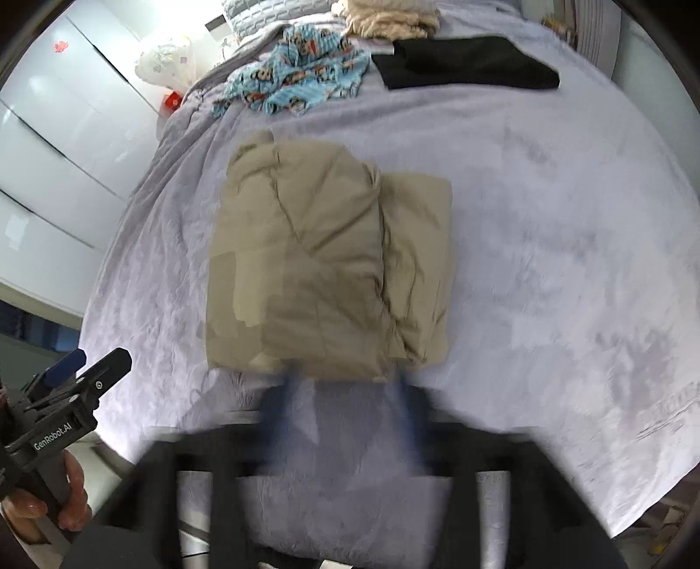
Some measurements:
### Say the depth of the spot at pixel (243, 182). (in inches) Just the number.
12.6

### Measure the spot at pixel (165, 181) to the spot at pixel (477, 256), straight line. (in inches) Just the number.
30.4

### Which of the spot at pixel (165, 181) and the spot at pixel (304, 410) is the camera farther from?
spot at pixel (165, 181)

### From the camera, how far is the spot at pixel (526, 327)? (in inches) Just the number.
10.3

